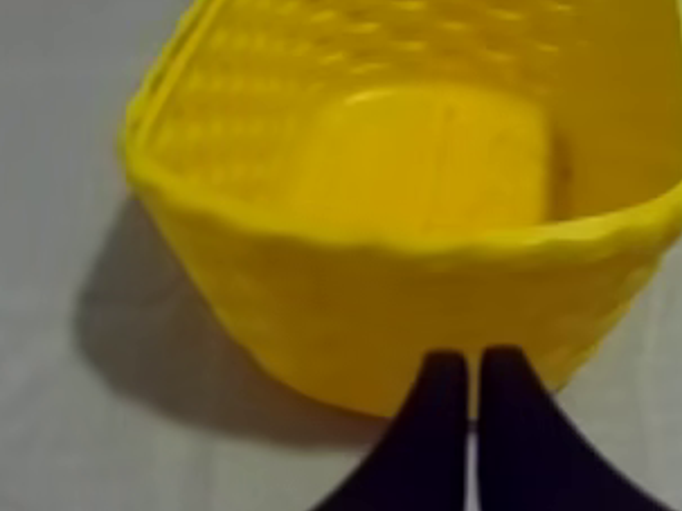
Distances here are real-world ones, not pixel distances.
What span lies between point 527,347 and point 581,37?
20.1 centimetres

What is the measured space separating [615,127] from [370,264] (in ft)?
0.632

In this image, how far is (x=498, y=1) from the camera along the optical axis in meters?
0.421

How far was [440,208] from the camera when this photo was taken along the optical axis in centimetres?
40.2

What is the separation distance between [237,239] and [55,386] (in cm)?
14.8

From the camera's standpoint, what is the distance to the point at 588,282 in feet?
0.805

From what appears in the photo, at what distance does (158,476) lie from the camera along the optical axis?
31.7 cm

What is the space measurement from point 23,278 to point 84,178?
0.223ft

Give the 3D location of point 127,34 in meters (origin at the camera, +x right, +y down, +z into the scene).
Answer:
(-0.136, -0.135, 0.521)

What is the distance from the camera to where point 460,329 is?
25.7 cm

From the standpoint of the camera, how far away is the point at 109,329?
36.7cm

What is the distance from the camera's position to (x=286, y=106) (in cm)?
42.0

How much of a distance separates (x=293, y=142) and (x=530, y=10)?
0.444 ft

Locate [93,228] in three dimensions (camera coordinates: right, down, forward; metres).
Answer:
(-0.120, -0.012, 0.409)

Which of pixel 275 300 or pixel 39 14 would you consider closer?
pixel 275 300

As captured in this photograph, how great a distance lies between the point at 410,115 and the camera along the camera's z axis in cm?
44.7

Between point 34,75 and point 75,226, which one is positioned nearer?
point 75,226

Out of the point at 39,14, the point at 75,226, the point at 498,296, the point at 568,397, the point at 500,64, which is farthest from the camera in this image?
the point at 39,14

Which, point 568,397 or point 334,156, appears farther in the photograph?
point 334,156

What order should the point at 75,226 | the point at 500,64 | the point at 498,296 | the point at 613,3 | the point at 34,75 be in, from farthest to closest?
the point at 34,75, the point at 500,64, the point at 75,226, the point at 613,3, the point at 498,296

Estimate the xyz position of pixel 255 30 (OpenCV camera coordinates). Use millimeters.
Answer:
(-40, -102, 388)

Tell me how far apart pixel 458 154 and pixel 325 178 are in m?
0.067

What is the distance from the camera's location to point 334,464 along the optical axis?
317 mm
